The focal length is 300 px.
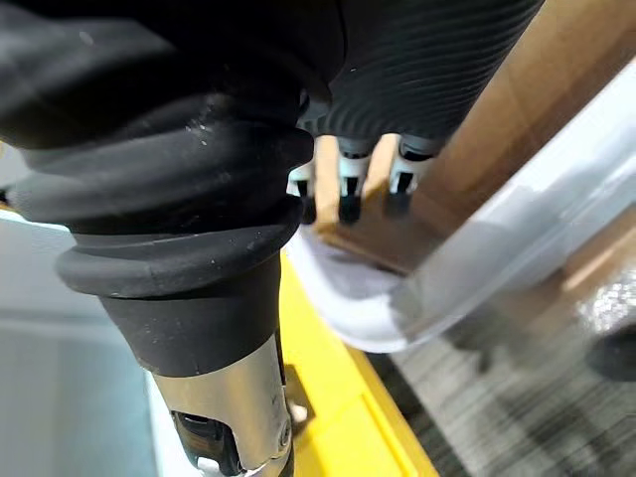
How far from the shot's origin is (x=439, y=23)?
0.079m

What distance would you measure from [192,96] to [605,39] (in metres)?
0.191

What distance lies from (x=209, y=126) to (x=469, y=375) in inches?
24.06

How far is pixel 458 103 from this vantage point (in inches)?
4.46

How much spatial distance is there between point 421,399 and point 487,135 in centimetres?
55.4

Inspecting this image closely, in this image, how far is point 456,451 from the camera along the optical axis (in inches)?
20.67

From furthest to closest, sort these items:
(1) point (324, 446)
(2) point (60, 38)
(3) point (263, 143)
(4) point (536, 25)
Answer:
1. (1) point (324, 446)
2. (4) point (536, 25)
3. (3) point (263, 143)
4. (2) point (60, 38)

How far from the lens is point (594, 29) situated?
0.436 feet

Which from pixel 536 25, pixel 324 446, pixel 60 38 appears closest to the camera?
pixel 60 38

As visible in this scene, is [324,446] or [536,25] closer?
[536,25]

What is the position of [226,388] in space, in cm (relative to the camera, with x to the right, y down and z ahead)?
(-2.7, 4.4, 9.7)

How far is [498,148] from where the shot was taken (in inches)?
6.45

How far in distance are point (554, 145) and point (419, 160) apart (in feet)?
0.168

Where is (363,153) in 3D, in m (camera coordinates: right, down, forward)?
(0.026, -0.047, 0.148)

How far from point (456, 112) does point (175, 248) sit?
0.114m

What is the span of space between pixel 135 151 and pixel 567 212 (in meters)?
0.148

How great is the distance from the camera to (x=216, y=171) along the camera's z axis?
67 mm

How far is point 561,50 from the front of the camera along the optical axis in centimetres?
13.6

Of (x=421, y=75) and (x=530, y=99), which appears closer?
(x=421, y=75)

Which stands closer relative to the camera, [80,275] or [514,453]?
[80,275]

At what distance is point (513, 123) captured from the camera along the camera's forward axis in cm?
15.6

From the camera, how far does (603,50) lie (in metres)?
0.140

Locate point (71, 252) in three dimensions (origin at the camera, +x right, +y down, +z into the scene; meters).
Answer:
(-0.054, 0.001, 0.068)
